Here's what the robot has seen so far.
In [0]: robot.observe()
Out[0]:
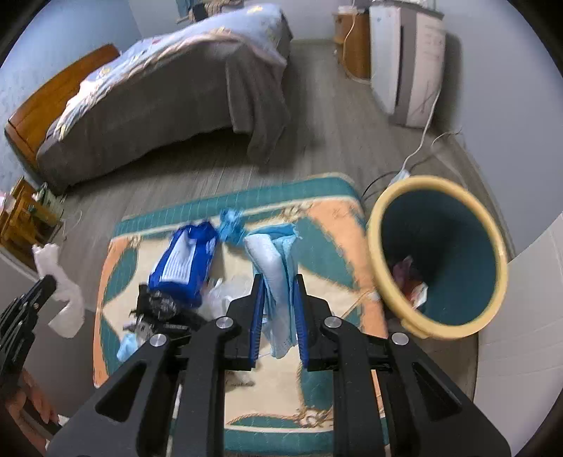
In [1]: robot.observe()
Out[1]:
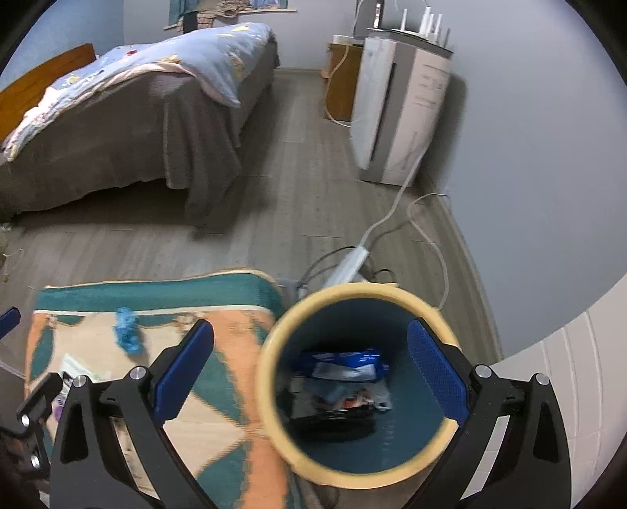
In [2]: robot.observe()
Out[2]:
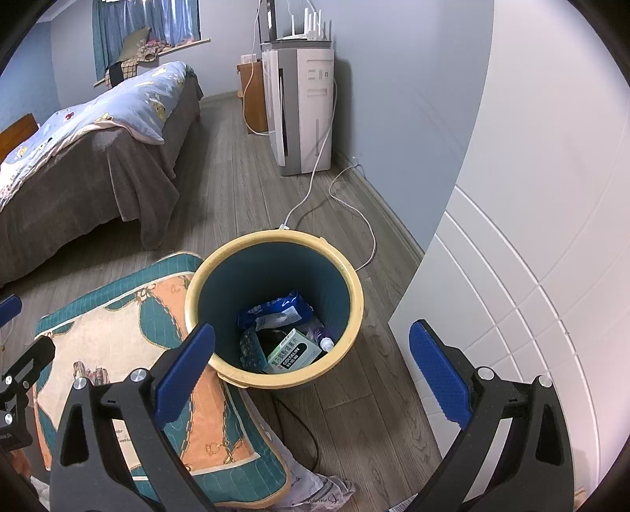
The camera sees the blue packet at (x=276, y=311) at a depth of 0.465 m.
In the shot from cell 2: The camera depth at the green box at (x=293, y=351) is 0.437 m.
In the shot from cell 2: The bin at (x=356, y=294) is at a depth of 0.340 m.
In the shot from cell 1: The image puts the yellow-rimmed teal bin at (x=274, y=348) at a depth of 0.251 m.
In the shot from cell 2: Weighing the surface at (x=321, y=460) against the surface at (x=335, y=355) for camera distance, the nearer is the surface at (x=335, y=355).
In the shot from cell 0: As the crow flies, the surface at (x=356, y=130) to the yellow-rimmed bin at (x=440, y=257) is 0.659 m.
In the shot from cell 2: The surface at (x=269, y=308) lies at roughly 0.467 m from the camera.
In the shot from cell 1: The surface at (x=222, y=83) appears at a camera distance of 0.510 m.
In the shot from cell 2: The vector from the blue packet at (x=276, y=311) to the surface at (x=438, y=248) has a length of 0.318 m.
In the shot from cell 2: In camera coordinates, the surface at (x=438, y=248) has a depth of 0.338 m.
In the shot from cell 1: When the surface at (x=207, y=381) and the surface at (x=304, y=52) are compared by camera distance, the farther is the surface at (x=304, y=52).
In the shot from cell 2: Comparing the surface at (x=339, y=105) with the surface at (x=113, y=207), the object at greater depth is the surface at (x=339, y=105).
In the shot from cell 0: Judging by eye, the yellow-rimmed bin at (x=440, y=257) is 0.378 m from the camera.
